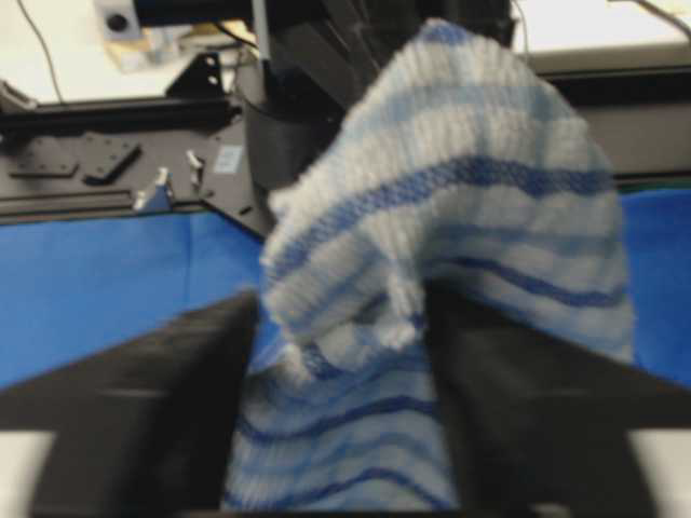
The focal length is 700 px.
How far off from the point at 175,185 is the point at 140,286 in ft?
0.365

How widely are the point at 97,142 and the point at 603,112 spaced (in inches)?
17.94

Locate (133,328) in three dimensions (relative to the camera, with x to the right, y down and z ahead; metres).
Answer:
(-0.141, 0.041, 0.476)

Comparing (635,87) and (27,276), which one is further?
(635,87)

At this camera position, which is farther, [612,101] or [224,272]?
[612,101]

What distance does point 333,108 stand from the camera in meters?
0.484

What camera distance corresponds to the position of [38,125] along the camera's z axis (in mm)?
660

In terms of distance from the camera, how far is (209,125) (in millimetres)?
641

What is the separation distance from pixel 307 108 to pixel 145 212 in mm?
160

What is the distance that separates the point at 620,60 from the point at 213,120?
38.8cm

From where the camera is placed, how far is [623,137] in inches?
23.68

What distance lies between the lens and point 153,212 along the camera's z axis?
1.812 ft

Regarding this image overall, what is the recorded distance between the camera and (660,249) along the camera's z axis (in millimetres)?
498

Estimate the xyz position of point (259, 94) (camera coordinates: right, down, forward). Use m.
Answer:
(-0.059, -0.125, 0.505)

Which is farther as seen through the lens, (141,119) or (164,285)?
(141,119)

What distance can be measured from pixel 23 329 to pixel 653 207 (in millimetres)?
462

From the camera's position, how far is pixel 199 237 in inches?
20.93

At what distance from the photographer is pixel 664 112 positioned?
624mm

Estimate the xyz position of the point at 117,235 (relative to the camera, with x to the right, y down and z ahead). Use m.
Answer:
(-0.172, -0.025, 0.539)

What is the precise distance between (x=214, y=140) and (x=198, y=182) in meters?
0.042

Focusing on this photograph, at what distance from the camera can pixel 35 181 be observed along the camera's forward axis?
0.603 m
